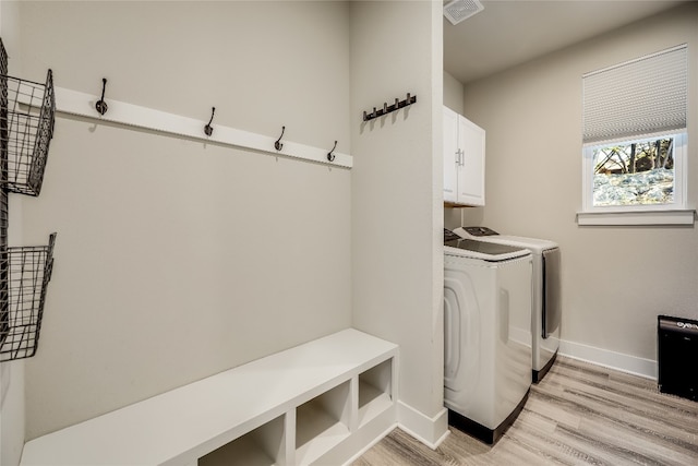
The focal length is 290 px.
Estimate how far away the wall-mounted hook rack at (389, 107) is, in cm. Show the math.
Edges: (362, 118), (416, 96)
Physical size ≈ 34.7 cm
Size in the image = √((416 − 362)² + (118 − 96)²) = 58 px
Distance = focal length × physical size ÷ size in the image = 290 × 34.7 ÷ 58 = 173.5 cm
